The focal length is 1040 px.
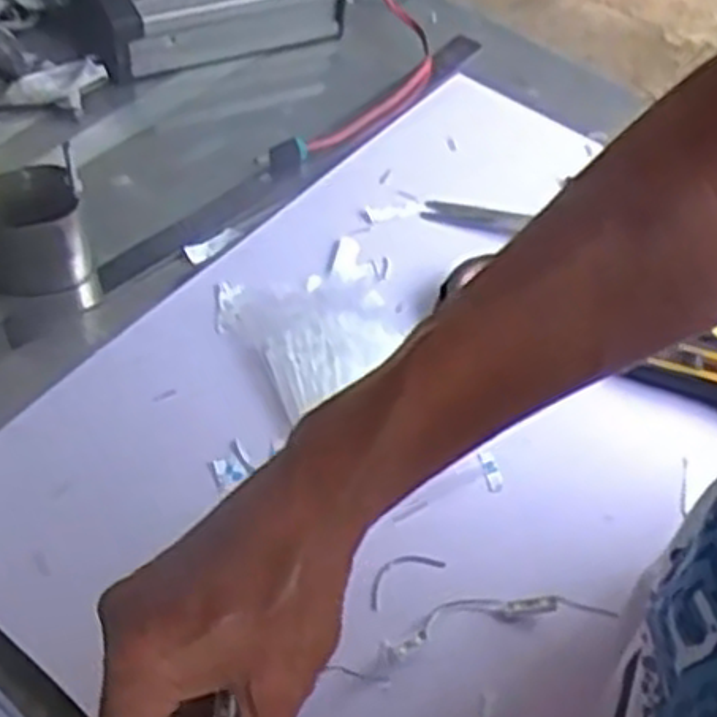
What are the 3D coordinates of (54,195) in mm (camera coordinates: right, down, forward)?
(-182, -97, 624)

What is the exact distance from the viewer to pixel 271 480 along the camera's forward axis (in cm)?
35.7

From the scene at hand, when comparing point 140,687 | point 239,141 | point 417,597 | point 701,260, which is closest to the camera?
point 140,687

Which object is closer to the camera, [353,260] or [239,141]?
[353,260]

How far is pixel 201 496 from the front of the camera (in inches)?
21.02

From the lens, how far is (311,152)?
70.4 centimetres

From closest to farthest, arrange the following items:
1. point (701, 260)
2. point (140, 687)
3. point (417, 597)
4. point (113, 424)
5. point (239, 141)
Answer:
1. point (140, 687)
2. point (701, 260)
3. point (417, 597)
4. point (113, 424)
5. point (239, 141)

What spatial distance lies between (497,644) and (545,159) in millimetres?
373

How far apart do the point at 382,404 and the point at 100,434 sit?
24.6cm

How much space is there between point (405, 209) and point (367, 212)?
0.026 m

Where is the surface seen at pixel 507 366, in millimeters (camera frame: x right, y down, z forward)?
(51, 3, 362)

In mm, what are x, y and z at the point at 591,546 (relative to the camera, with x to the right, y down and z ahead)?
(119, 97, 534)

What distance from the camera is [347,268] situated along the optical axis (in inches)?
25.09

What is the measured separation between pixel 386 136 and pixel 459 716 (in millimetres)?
414

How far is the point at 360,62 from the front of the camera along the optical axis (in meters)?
0.842

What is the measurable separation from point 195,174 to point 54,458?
0.823ft

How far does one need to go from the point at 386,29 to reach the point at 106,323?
0.367 meters

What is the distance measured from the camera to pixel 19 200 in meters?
0.619

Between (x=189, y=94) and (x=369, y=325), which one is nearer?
(x=369, y=325)

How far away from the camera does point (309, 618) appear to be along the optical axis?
0.336 m

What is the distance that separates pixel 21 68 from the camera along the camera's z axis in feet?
2.573

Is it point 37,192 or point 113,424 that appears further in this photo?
point 37,192

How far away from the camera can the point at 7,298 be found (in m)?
0.625
